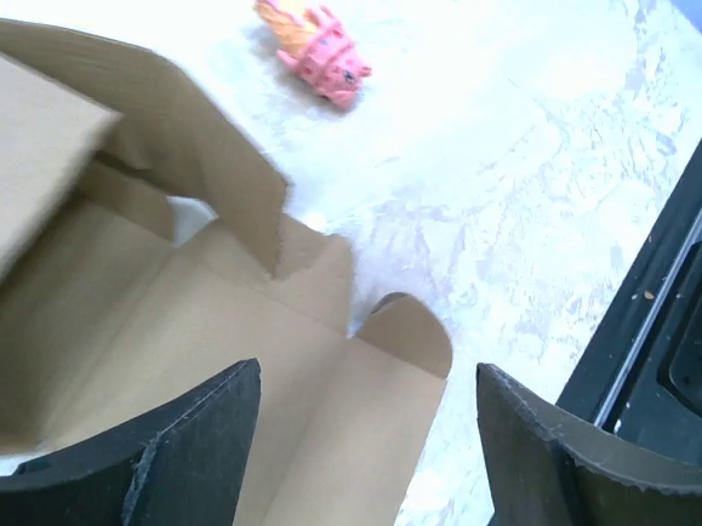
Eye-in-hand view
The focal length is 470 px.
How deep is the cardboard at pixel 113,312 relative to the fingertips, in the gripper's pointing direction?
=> ~6.1 cm
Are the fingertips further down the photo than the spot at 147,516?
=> No
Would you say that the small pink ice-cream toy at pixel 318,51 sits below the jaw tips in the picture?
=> No
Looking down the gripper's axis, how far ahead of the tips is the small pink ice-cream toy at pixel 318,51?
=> ~19.2 cm
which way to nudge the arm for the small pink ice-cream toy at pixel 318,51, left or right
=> Left
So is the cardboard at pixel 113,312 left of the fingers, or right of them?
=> Left
